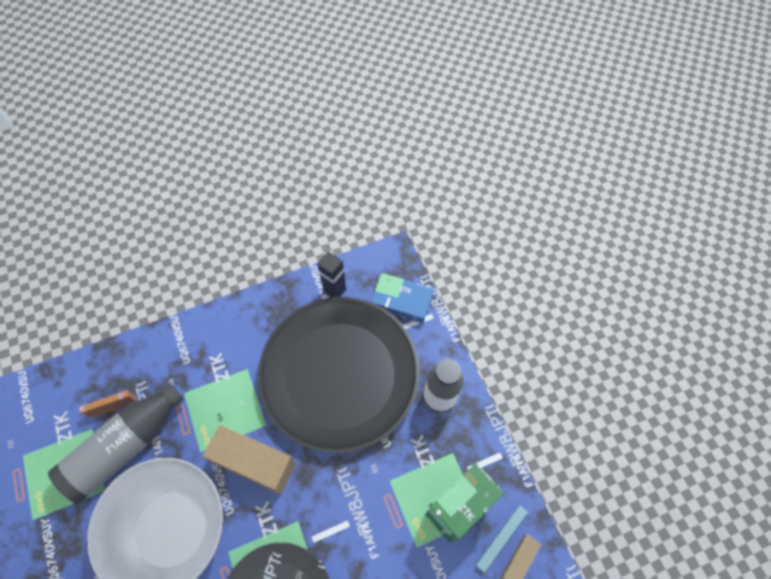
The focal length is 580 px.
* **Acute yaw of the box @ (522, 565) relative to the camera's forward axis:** 34°
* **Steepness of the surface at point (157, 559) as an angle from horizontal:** 1°
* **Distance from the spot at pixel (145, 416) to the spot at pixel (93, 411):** 0.090 m
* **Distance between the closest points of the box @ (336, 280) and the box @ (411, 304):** 0.045 m
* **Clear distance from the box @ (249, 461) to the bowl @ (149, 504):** 0.014 m
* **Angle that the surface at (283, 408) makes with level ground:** 30°
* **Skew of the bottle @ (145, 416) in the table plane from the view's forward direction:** 44°
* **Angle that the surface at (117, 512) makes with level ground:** 55°
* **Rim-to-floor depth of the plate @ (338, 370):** 0.020 m
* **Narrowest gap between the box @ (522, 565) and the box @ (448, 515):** 0.055 m
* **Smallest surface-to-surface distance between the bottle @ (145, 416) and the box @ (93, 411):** 0.011 m
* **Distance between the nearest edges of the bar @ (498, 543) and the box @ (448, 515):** 0.031 m
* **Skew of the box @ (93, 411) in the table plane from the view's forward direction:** 68°
